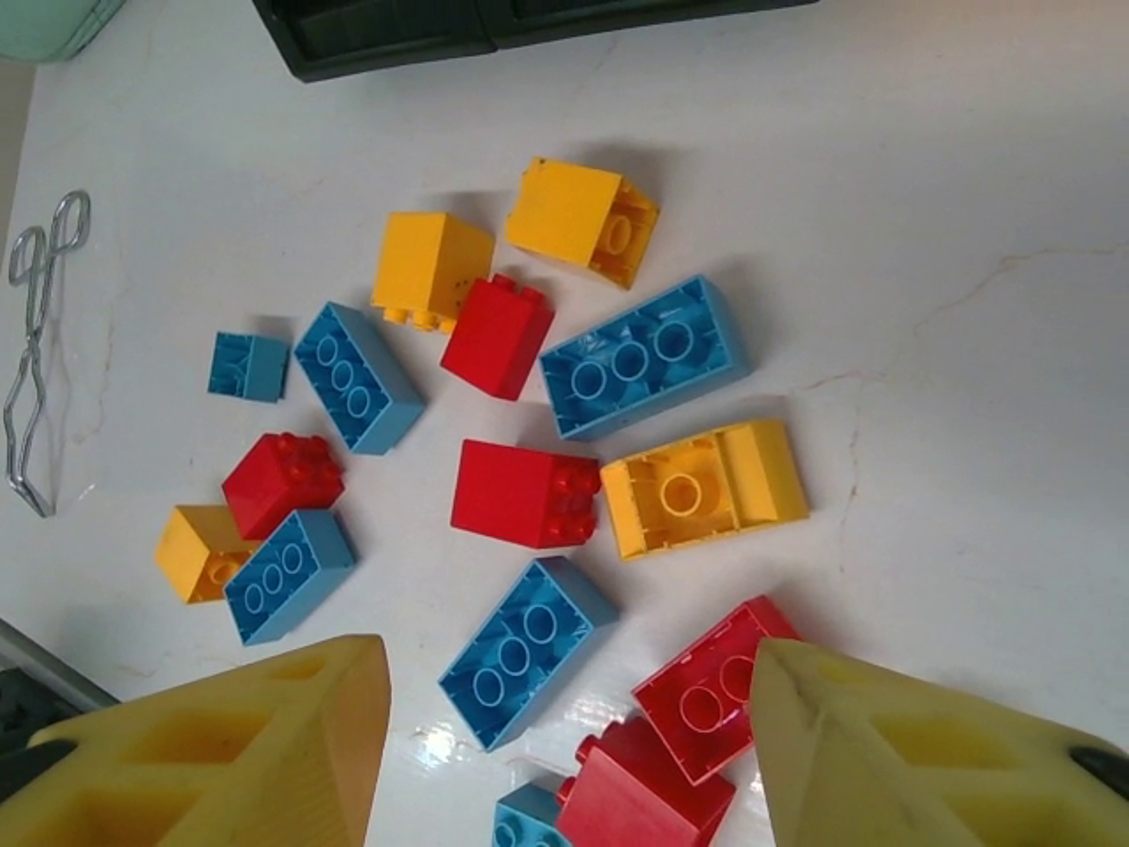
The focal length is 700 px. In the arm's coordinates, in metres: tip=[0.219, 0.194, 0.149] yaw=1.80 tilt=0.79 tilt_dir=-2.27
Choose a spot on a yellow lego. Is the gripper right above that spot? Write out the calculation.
Yellow lego: pixel (727, 480)
Going straight down, the gripper lands at: (802, 588)
Error right in the image ≈ -0.014 m
Error up in the image ≈ 0.032 m
Image right, in the arm's axes = (cos(yaw), sin(yaw)) = (cos(1.80), sin(1.80)) = (-0.227, 0.974)
Image up, in the arm's axes = (-sin(yaw), cos(yaw)) = (-0.974, -0.227)
Move = error right × image right + error up × image up = -0.014 × (-0.227, 0.974) + 0.032 × (-0.974, -0.227) = (-0.028, -0.021) m
Target = tip + move = (0.219, 0.194) + (-0.028, -0.021) = (0.191, 0.173) m
Distance to move = √((-0.028)² + (-0.021)²) = 0.035 m
Lined up (within 0.02 m)? 0.035 ≥ 0.02, so no
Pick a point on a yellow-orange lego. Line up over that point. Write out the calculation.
Yellow-orange lego: pixel (433, 254)
Going straight down, the gripper lands at: (802, 588)
Error right in the image ≈ -0.123 m
Error up in the image ≈ 0.120 m
Image right, in the arm's axes = (cos(yaw), sin(yaw)) = (cos(1.80), sin(1.80)) = (-0.227, 0.974)
Image up, in the arm's axes = (-sin(yaw), cos(yaw)) = (-0.974, -0.227)
Move = error right × image right + error up × image up = -0.123 × (-0.227, 0.974) + 0.120 × (-0.974, -0.227) = (-0.089, -0.147) m
Target = tip + move = (0.219, 0.194) + (-0.089, -0.147) = (0.130, 0.047) m
Distance to move = √((-0.089)² + (-0.147)²) = 0.172 m
Lined up already (within 0.02 m)? 0.172 ≥ 0.02, so no
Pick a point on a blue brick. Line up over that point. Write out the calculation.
Blue brick: pixel (531, 643)
Going straight down, the gripper lands at: (802, 588)
Error right in the image ≈ -0.086 m
Error up in the image ≈ -0.021 m
Image right, in the arm's axes = (cos(yaw), sin(yaw)) = (cos(1.80), sin(1.80)) = (-0.227, 0.974)
Image up, in the arm's axes = (-sin(yaw), cos(yaw)) = (-0.974, -0.227)
Move = error right × image right + error up × image up = -0.086 × (-0.227, 0.974) + (-0.021) × (-0.974, -0.227) = (0.040, -0.079) m
Target = tip + move = (0.219, 0.194) + (0.040, -0.079) = (0.259, 0.115) m
Distance to move = √(0.040² + (-0.079)²) = 0.089 m
Lined up already (within 0.02 m)? 0.089 ≥ 0.02, so no
